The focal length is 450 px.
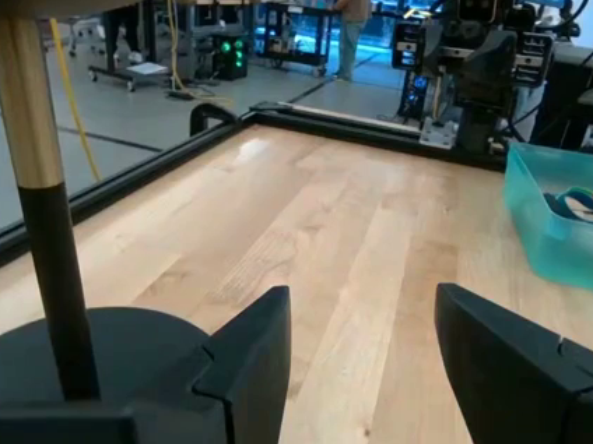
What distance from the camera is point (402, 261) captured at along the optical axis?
1.381ft

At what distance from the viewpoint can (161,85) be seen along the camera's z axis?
454.3 cm

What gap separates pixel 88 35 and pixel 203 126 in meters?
5.11

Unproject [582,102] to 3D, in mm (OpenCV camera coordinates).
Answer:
(681, -285, 1038)

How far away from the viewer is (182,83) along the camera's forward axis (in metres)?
4.69

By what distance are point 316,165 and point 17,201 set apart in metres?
2.13

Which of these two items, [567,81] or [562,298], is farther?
[567,81]

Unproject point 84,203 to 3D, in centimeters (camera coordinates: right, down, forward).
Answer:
(-20.0, -1.8, 43.7)

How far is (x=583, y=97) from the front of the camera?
1052mm

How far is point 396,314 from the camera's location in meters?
0.35

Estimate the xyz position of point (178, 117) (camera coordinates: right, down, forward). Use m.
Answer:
(-0.939, -0.830, 3.651)

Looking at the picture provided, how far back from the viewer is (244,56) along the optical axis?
5208 millimetres

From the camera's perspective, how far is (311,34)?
5.47 metres

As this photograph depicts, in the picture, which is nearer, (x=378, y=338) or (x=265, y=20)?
(x=378, y=338)

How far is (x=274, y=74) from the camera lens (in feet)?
17.79

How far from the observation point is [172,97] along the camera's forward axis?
13.862 ft

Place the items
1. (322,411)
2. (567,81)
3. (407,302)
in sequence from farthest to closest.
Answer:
(567,81), (407,302), (322,411)

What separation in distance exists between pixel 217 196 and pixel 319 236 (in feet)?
0.44

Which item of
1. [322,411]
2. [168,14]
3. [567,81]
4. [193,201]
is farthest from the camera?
[168,14]

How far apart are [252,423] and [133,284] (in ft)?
1.01

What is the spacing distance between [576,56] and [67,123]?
319.7cm

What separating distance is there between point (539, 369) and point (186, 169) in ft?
1.76

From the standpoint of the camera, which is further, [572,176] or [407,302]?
[572,176]
